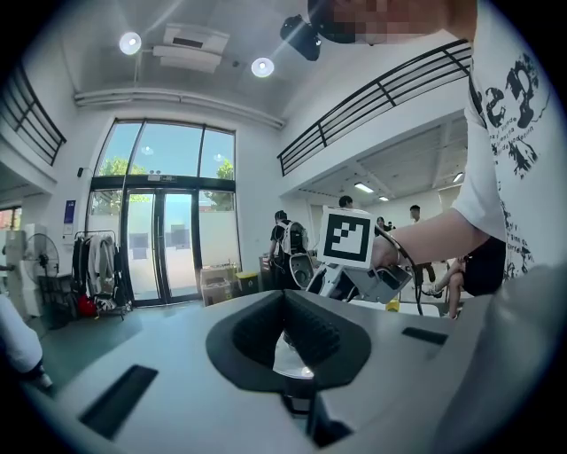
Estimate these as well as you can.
Relative to the camera, pixel (268, 141) sits at a depth of 4.46 meters.
Comparing how far pixel (311, 229) and pixel (229, 206) are from the camera, the farther is pixel (311, 229).
The distance between the lens and pixel (193, 229) is 3.05 meters.
The photo places pixel (171, 246) at a depth of 2.72 meters.
From where the picture was taken, pixel (213, 265) is about 3.19 meters away.
From the look of it, pixel (176, 164) is 2.93 meters from the camera.
The distance separating pixel (268, 141) and pixel (229, 206) is roughly 2.86 meters.
Pixel (311, 229) lies at a distance from pixel (193, 229) of about 3.92 meters.
